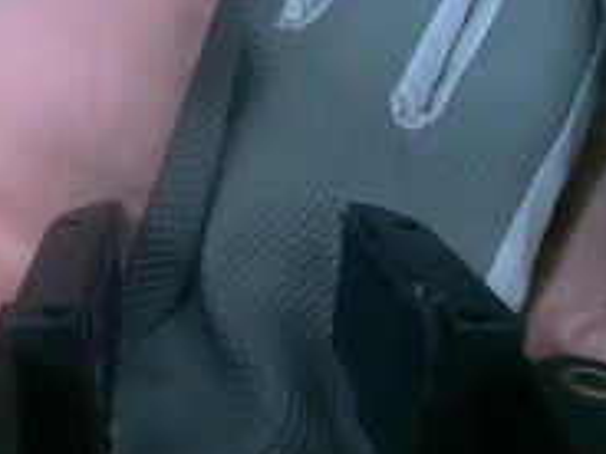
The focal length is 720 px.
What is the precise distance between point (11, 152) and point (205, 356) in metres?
0.04

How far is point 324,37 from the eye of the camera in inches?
4.94

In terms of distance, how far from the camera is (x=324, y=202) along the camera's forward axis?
0.11 meters

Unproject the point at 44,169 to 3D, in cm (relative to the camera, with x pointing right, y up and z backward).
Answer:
(-3.5, 0.8, -9.4)

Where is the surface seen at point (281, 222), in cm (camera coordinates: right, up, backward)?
(-0.3, 0.1, -10.3)

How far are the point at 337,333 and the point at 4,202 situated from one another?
4.8 cm

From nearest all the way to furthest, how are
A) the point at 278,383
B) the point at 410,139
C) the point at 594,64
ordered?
the point at 278,383 < the point at 410,139 < the point at 594,64

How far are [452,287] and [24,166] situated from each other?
2.24 inches

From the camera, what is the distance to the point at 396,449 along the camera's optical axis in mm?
80

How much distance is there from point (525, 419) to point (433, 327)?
0.01 metres

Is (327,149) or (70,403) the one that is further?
(327,149)

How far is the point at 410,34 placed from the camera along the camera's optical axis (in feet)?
0.42

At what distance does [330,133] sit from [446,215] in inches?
0.83

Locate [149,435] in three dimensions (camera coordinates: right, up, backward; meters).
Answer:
(-0.019, -0.026, -0.086)

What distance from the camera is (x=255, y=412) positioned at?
8.9cm

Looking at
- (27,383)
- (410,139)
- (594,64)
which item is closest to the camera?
(27,383)

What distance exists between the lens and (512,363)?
74 millimetres

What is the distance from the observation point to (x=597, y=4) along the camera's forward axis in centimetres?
14.0

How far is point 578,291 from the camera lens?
10.9cm

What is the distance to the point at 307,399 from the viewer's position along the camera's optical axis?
93 mm

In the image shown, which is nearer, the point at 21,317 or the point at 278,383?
the point at 21,317

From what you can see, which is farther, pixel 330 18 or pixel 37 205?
pixel 330 18

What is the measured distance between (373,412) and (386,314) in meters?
0.01
